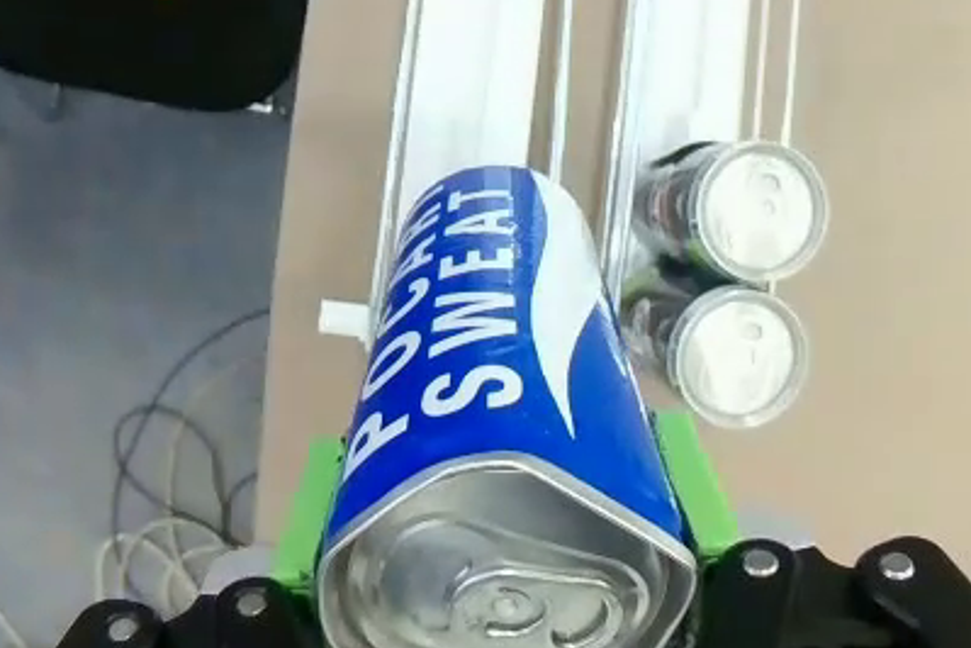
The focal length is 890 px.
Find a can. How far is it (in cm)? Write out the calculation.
Position in the image: (738, 210)
Endpoints: (731, 144), (731, 276)
Span in the image = 276 - 144 = 132 px
Actual span ≈ 5.1 cm
Depth = focal length * actual span / span in the image = 890 * 5.1 / 132 = 34.4 cm
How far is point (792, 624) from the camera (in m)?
0.092
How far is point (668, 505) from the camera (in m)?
0.109
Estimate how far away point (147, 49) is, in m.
0.974
